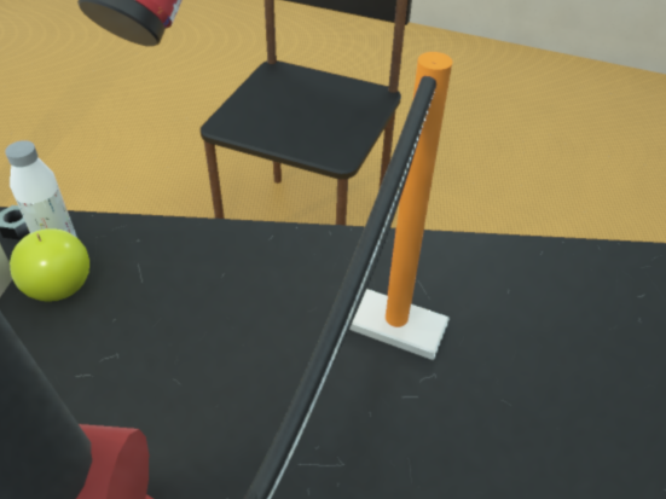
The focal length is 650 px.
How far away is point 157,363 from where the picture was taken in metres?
0.673

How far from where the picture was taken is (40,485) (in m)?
0.345

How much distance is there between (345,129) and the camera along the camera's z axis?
5.566 feet

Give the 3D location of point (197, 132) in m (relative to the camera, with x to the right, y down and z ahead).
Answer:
(-0.512, -0.444, 2.448)

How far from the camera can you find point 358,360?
2.235ft

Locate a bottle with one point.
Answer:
(36,190)

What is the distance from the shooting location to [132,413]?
2.072 feet

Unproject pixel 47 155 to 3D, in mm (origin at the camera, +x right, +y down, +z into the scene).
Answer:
(-1032, -341, 2331)

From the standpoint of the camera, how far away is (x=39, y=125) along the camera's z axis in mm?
2459

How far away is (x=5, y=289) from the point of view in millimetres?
737

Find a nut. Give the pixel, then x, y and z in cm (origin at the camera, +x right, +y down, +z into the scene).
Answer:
(12, 224), at (-38.9, -3.1, 78.2)

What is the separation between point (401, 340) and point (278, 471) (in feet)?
1.004

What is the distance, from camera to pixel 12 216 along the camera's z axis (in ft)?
2.643
